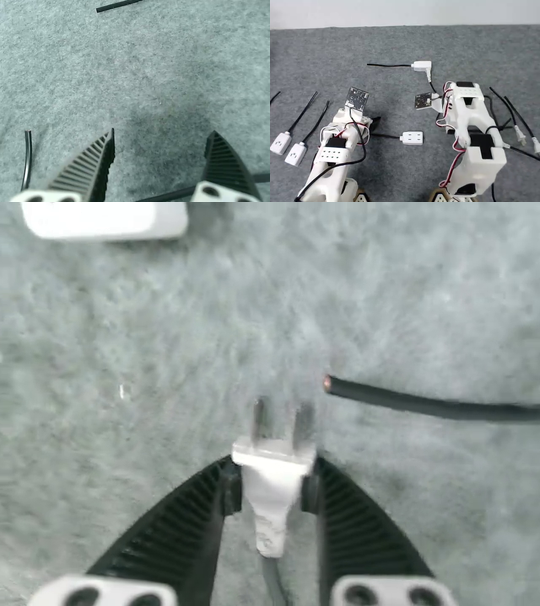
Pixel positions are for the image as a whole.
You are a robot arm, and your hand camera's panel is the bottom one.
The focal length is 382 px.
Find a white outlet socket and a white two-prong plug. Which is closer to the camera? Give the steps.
White outlet socket: pixel (101, 219), depth ≈ 10.0 cm
White two-prong plug: pixel (272, 454), depth ≈ 12.1 cm
Comparison: 10.0 < 12.1
Closer: white outlet socket
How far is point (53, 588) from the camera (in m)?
0.075
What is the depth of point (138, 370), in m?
0.128
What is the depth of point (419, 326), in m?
0.110
